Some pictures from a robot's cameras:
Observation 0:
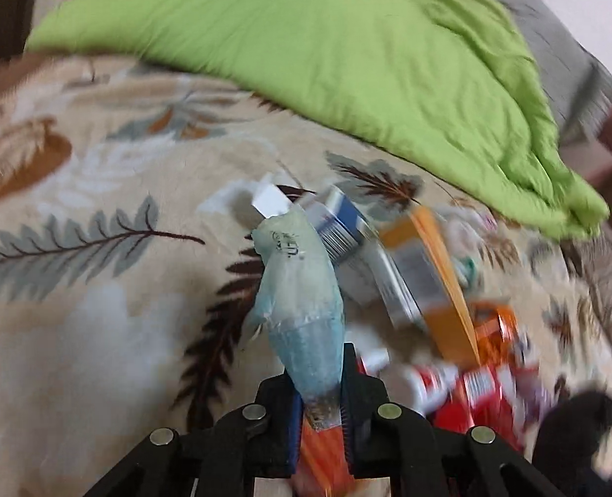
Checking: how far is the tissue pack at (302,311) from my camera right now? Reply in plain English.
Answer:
From the viewpoint of this photo, the tissue pack at (302,311) is 0.076 m away.
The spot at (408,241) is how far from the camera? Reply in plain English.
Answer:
The spot at (408,241) appears at a camera distance of 0.164 m.
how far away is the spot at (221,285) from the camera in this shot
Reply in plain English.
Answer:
The picture puts the spot at (221,285) at a depth of 0.176 m.
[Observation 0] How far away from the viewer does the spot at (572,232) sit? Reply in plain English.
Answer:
The spot at (572,232) is at a depth of 0.537 m.
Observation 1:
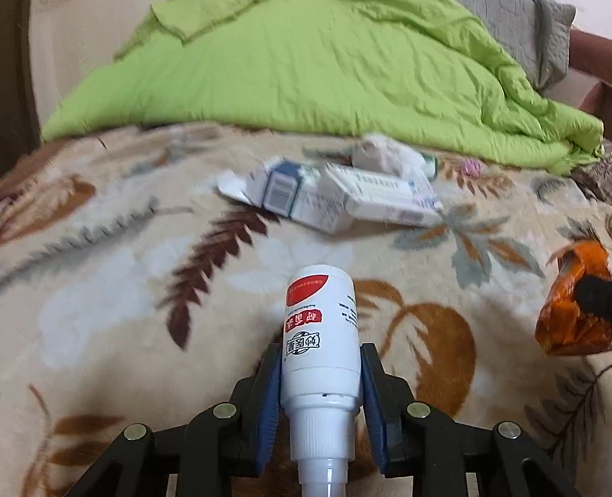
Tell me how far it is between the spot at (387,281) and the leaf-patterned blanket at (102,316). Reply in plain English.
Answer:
The estimated distance from the leaf-patterned blanket at (102,316) to the spot at (387,281) is 0.193 m.
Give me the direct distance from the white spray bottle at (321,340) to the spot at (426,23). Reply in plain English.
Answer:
Taking depth into account, the white spray bottle at (321,340) and the spot at (426,23) are 0.790 m apart.
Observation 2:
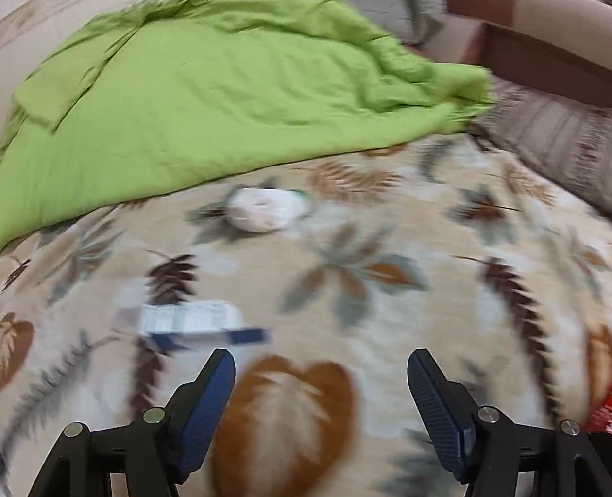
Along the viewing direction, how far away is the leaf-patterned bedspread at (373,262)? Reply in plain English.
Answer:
From the lens, the leaf-patterned bedspread at (373,262) is about 0.331 m away.
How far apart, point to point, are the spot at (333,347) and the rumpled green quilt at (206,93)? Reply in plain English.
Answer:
distance from the spot at (333,347) to the rumpled green quilt at (206,93) is roughly 0.498 m
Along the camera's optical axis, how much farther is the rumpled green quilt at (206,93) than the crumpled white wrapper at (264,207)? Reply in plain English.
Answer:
Compared with the crumpled white wrapper at (264,207), the rumpled green quilt at (206,93) is farther from the lens by 0.142 m.
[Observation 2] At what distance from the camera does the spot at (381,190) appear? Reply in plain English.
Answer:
As far as I can tell, the spot at (381,190) is 0.421 m from the camera.
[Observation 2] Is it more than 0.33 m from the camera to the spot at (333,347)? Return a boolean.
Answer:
False
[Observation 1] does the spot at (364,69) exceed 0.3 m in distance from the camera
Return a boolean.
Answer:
True
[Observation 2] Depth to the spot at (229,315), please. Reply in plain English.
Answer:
The picture puts the spot at (229,315) at a depth of 0.252 m.
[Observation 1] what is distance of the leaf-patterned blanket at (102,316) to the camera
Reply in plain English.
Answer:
From the lens, the leaf-patterned blanket at (102,316) is about 0.155 m away.
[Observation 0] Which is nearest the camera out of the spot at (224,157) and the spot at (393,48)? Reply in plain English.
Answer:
Of the spot at (224,157) and the spot at (393,48), the camera is closer to the spot at (224,157).
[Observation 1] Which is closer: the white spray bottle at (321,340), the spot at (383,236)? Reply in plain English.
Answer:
Looking at the white spray bottle at (321,340) and the spot at (383,236), the camera sits closer to the white spray bottle at (321,340).
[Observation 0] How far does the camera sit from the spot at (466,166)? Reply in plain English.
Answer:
The camera's distance to the spot at (466,166) comes out to 0.451 m.
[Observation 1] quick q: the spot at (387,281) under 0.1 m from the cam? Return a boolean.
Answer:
False
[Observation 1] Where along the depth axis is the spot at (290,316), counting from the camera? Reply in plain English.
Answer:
The z-distance from the camera to the spot at (290,316) is 0.111 m.
